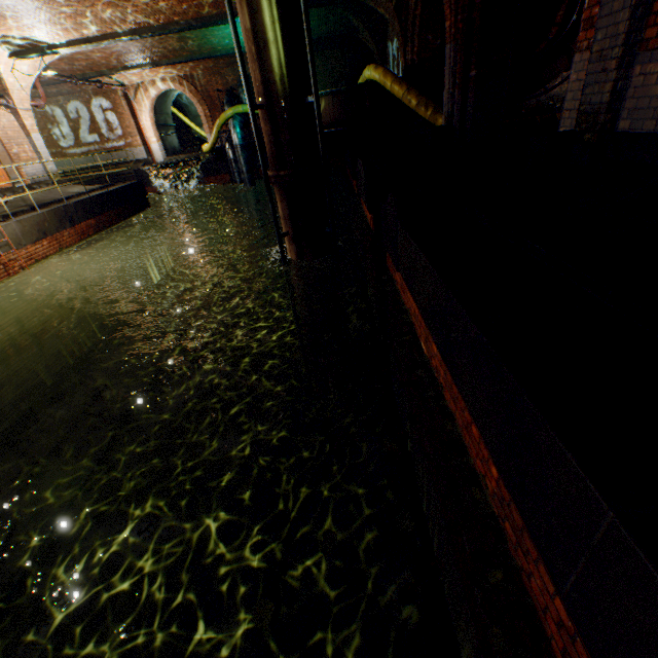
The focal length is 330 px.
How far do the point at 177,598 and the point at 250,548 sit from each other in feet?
4.47

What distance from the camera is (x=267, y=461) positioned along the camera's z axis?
7625mm

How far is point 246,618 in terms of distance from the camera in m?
5.24

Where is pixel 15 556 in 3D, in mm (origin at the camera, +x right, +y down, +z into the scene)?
(-6055, 4405, 6363)

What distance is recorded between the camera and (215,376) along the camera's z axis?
1077cm

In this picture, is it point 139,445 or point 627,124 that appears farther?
point 139,445

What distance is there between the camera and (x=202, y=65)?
59.3ft

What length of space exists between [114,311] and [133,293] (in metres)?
1.48

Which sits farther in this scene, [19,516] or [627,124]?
[19,516]

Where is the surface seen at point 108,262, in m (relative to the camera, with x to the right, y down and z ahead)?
(-8.53, -2.56, 12.72)

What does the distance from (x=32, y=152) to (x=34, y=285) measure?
677cm

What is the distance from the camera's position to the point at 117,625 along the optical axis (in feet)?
18.0

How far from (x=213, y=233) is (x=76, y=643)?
2015 cm

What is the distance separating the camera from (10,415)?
8.49 meters

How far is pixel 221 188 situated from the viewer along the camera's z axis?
794 inches

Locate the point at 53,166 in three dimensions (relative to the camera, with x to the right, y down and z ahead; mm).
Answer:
(-11050, -6547, 13219)

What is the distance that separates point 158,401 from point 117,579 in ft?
15.6

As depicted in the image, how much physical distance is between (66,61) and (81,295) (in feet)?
35.0

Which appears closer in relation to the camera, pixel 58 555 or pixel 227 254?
pixel 58 555

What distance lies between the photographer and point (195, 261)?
20.5m

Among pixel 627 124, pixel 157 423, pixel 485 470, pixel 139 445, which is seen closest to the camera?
pixel 485 470

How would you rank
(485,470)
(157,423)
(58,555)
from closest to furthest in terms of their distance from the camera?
1. (485,470)
2. (58,555)
3. (157,423)

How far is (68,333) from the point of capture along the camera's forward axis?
10.5 meters
